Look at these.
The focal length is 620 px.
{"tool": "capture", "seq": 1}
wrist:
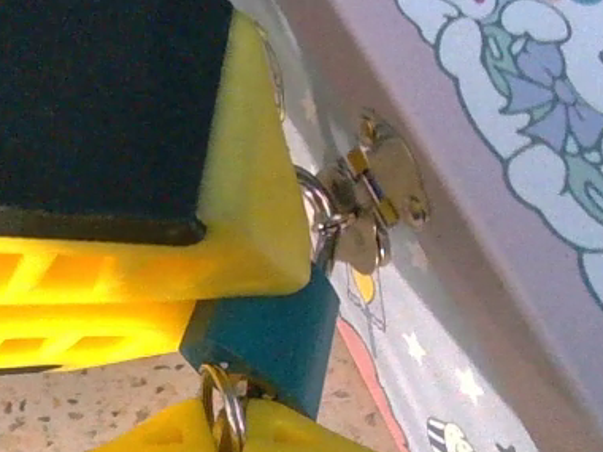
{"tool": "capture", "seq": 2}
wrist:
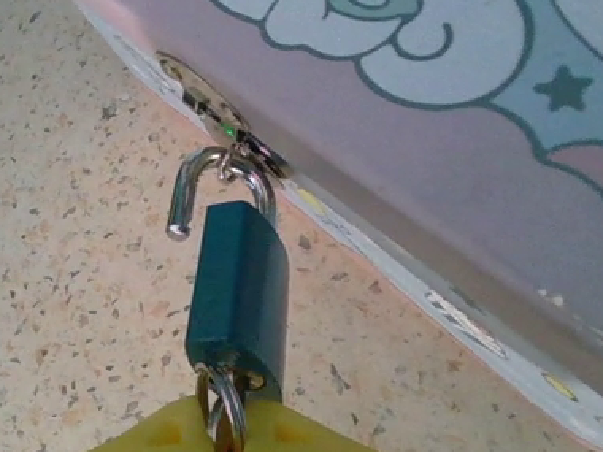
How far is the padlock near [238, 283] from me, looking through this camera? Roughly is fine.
0.09 m.

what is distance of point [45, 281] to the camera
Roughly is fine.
0.17 m.

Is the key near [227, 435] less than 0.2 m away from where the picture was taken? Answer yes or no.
Yes.

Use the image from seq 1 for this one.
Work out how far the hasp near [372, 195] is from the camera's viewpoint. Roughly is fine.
0.11 m.

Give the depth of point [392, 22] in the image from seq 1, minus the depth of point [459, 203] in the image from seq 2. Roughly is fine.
0.03 m.

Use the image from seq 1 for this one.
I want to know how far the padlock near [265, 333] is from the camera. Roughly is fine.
0.09 m.

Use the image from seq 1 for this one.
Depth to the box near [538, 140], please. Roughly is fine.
0.10 m.

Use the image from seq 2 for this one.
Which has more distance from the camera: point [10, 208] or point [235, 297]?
Point [10, 208].

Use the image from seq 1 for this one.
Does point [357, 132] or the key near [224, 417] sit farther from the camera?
Point [357, 132].

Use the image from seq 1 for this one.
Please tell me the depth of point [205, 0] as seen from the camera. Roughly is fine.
0.08 m.

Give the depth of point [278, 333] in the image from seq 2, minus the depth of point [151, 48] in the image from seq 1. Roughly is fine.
0.03 m.

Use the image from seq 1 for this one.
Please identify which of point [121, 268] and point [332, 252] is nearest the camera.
Point [121, 268].

